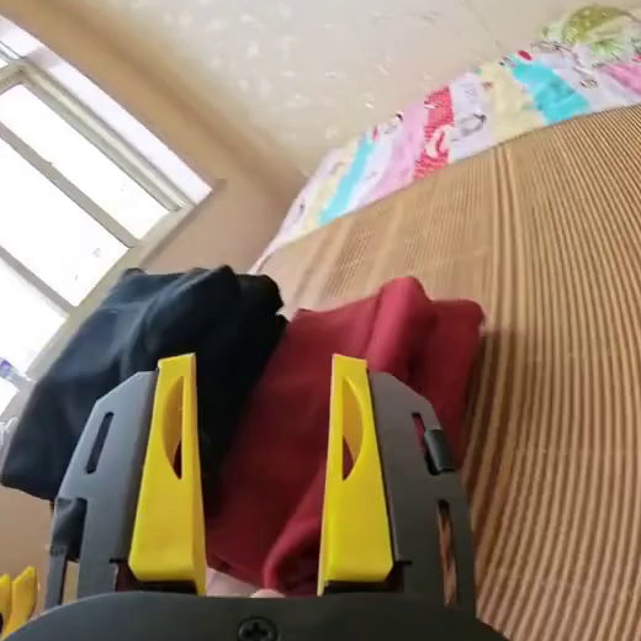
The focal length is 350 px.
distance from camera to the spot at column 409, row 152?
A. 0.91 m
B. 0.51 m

A

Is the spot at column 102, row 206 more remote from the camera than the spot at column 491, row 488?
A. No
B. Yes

B

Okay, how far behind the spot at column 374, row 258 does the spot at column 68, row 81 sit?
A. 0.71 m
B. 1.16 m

A

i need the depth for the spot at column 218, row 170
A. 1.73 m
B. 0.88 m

A

